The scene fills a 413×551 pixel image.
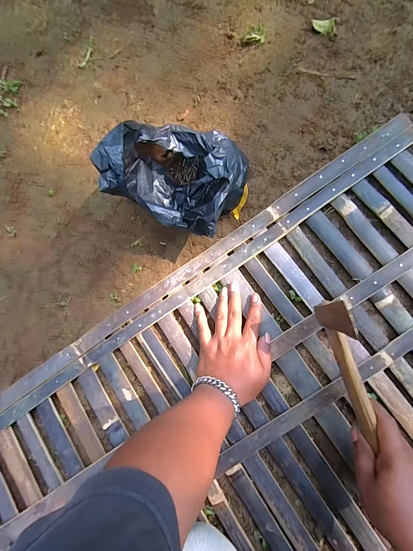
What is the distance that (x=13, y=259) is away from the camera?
1.732 feet

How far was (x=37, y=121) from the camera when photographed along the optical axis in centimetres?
55.4

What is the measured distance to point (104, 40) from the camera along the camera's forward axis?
0.56 metres

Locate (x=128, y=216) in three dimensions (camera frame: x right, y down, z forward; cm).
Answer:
(-14.3, -10.8, 51.0)

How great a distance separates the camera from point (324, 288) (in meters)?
0.45

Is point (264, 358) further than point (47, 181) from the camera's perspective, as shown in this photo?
No

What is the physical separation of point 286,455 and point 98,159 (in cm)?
48.2

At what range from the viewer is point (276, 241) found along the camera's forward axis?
45.6 centimetres

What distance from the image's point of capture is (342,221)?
0.46 meters

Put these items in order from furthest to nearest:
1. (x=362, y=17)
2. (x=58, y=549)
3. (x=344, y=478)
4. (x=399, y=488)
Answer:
(x=362, y=17) → (x=344, y=478) → (x=399, y=488) → (x=58, y=549)

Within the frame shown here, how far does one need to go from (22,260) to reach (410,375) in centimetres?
67.8

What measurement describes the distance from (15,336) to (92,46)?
1.917 ft

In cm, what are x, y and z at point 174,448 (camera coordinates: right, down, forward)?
(-2.6, 14.2, 23.0)

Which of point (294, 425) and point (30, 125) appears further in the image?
point (30, 125)

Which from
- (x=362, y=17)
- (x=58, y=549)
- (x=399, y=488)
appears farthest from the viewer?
(x=362, y=17)

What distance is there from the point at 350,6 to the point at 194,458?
74.6 centimetres

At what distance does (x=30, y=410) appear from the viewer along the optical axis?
0.47 meters

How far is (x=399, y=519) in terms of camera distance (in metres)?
0.29

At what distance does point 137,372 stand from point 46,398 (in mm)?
165

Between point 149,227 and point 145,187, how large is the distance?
0.287 ft

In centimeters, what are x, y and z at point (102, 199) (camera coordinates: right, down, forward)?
(-19.1, -14.0, 51.1)

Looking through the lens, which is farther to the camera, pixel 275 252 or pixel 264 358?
pixel 275 252

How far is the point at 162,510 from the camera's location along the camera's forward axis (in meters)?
0.19
